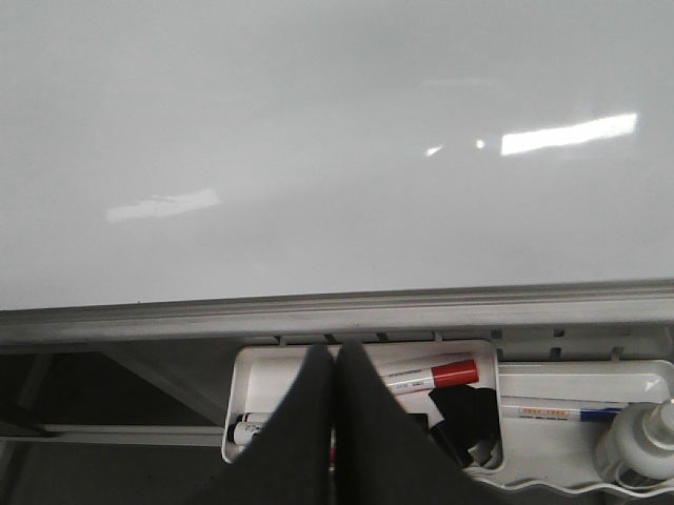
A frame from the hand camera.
Please tell me the depth of the surface at (371, 33) as seen from the camera. (in mm) Roughly is fine.
=> 214 millimetres
Ranking the surface at (177, 468) and the surface at (166, 248) by distance from the camera, which comes out farther?
=> the surface at (177, 468)
need distance the surface at (141, 80) to the surface at (513, 471)
(in mm) Roughly is fine.
=> 343 millimetres
Find the real distance, not the image one, between the surface at (23, 67) and the surface at (472, 276). (in mm) Roughly is fine.
=> 241 millimetres
what is distance between the surface at (177, 468) and the surface at (166, 248)
(in mm) Roughly is fine.
=> 1040 millimetres
